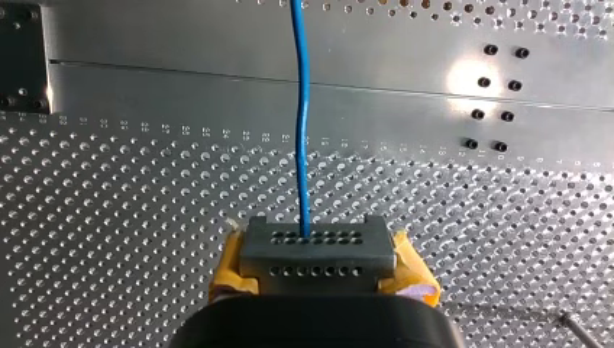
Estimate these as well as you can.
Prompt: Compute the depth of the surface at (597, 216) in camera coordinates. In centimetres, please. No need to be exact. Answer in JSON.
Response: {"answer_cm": 47}

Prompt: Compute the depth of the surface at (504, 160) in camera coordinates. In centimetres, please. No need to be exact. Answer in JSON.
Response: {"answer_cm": 45}

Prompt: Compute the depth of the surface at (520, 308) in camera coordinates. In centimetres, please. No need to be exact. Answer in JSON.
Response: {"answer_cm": 50}

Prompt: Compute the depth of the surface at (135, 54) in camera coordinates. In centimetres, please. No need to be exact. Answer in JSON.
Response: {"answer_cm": 41}

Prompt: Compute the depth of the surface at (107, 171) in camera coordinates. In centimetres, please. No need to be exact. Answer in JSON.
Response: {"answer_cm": 45}

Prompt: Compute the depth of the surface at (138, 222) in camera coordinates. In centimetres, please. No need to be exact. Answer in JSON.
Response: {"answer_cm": 47}

